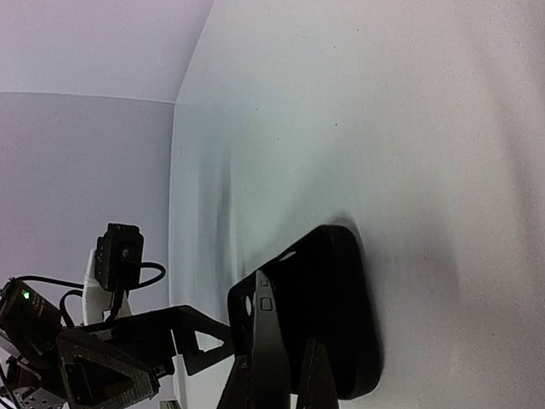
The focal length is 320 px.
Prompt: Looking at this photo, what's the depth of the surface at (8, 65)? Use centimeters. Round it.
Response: Estimated at 51 cm.

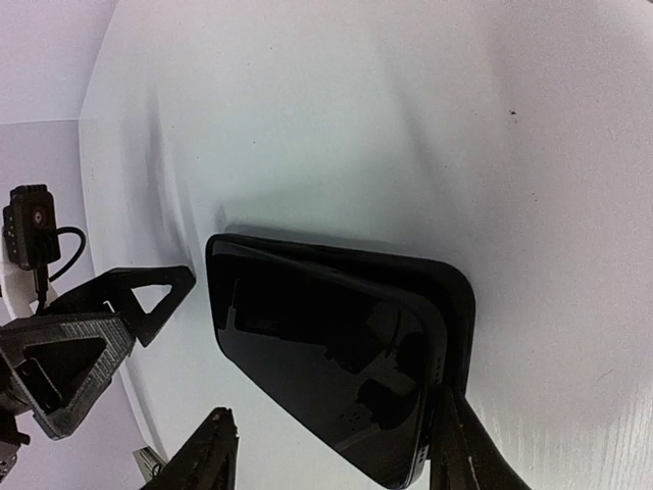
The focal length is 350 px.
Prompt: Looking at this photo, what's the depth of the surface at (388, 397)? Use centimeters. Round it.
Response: Estimated at 10 cm.

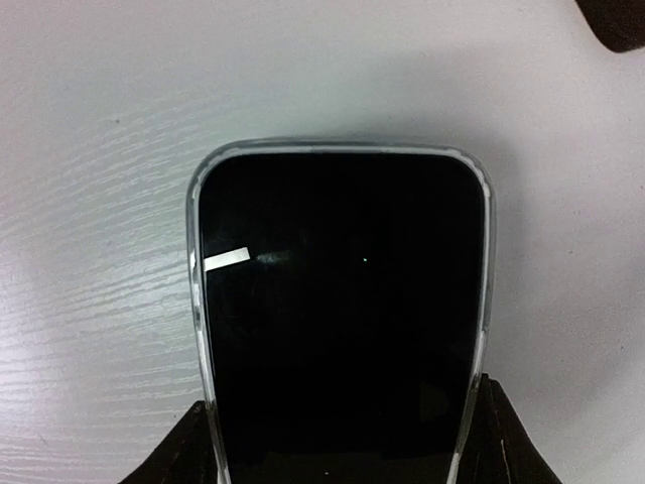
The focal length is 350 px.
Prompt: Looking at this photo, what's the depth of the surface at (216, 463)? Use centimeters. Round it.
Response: Estimated at 9 cm.

